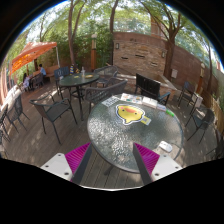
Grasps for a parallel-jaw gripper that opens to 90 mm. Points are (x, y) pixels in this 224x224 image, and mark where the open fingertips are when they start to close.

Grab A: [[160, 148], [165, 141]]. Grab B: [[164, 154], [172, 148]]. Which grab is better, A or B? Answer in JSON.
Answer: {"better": "A", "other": "slips"}

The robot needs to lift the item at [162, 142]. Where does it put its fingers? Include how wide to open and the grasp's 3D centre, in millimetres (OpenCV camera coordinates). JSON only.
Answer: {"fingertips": [[161, 150], [167, 141]], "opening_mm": 87, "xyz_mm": [328, 215, 448]}

